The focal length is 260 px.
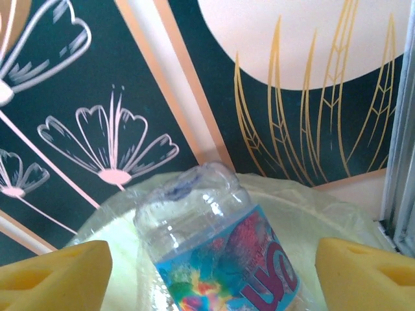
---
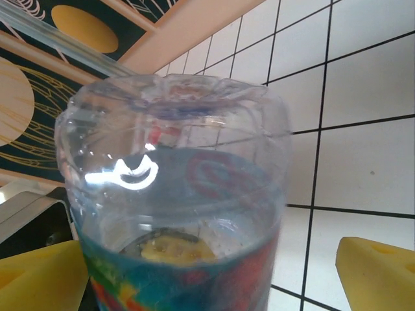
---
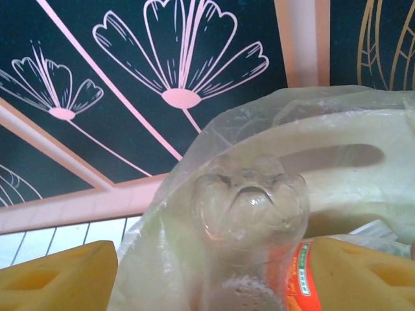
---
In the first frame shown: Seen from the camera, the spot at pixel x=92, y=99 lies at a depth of 278mm.
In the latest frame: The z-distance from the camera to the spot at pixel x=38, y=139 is 350mm.
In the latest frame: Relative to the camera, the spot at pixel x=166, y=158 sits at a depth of 386mm.
